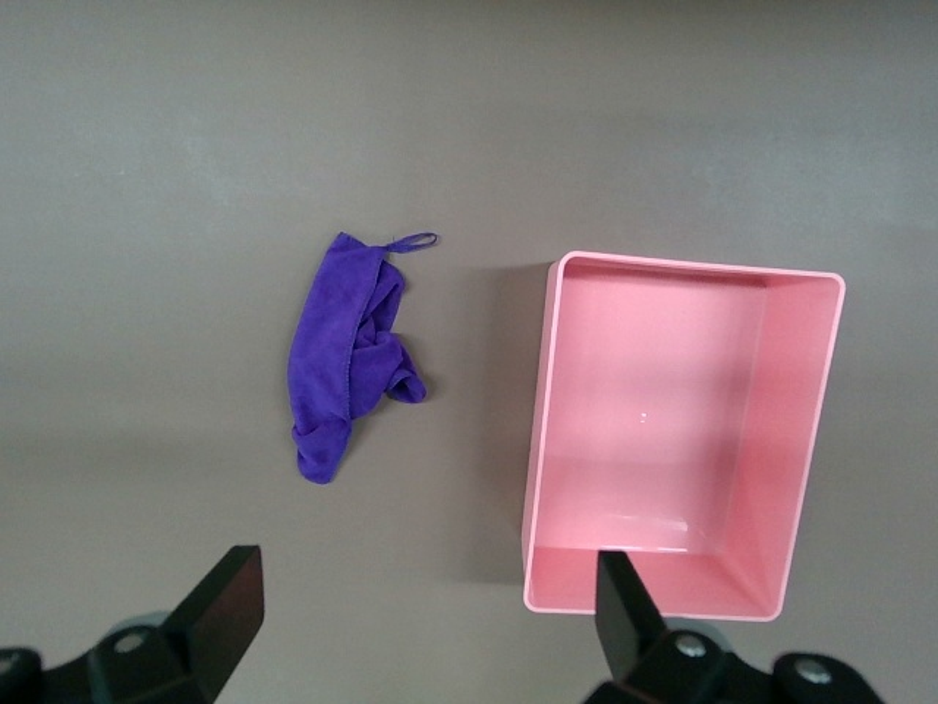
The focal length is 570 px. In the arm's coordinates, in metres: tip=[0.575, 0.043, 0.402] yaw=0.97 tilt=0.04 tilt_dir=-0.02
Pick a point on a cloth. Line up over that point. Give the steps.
Cloth: at (349, 360)
Where the gripper would land: (447, 351)
Error right in the image ≈ -0.089 m
Error up in the image ≈ 0.001 m
Image right, in the arm's axes = (cos(yaw), sin(yaw)) = (cos(0.97), sin(0.97)) = (0.565, 0.825)
Image up, in the arm's axes = (-sin(yaw), cos(yaw)) = (-0.825, 0.565)
Move = error right × image right + error up × image up = -0.089 × (0.565, 0.825) + 0.001 × (-0.825, 0.565) = (-0.051, -0.073) m
Goal = tip + move = (0.575, 0.043) + (-0.051, -0.073) = (0.524, -0.030) m
Length of the move = √((-0.051)² + (-0.073)²) = 0.089 m
Lined up before the move (within 0.02 m)? 0.089 ≥ 0.02, so no
